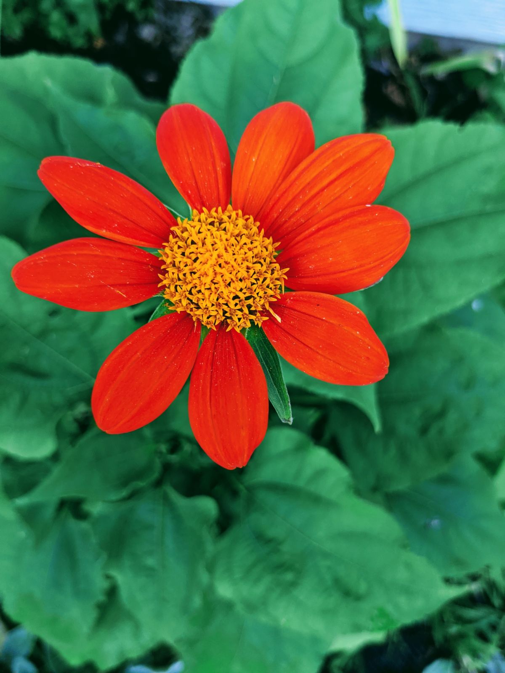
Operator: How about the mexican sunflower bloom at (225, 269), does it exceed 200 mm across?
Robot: No
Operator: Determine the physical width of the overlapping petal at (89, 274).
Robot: Something like 13 mm.
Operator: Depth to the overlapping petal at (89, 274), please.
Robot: Depth: 140 mm.
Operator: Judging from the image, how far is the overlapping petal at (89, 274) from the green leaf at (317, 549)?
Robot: About 86 mm apart.
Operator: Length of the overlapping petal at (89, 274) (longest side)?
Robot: Probably 26 mm.
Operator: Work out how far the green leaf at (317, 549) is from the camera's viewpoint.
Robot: The camera is 184 mm from the green leaf at (317, 549).
